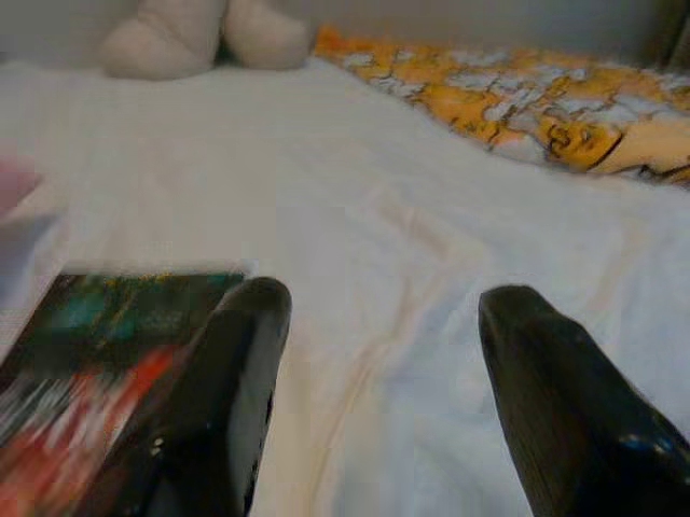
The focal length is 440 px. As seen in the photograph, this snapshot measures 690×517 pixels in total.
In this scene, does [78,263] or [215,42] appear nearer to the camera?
[78,263]

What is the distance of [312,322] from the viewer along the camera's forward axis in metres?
0.324

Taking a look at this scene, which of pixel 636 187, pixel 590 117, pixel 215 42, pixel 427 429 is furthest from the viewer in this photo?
pixel 215 42

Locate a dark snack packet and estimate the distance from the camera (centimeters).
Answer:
(98,346), 28.1 centimeters

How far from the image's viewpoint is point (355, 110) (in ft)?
2.641

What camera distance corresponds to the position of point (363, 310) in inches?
13.28

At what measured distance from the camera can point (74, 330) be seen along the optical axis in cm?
29.0

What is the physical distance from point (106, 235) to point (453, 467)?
0.362 metres

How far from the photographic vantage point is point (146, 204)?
0.473 meters

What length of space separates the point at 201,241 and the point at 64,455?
22.2cm

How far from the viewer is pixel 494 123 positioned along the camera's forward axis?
69.9 centimetres

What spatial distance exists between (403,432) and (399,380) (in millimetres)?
36

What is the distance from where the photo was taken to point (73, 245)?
0.399m

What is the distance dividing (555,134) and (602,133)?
5.8 cm

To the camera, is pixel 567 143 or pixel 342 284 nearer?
pixel 342 284

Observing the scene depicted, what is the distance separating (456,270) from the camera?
1.267ft

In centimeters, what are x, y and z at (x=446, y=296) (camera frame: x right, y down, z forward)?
(7.8, 3.1, 35.6)

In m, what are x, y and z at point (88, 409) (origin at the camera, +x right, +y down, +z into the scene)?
(-0.144, 0.084, 0.243)
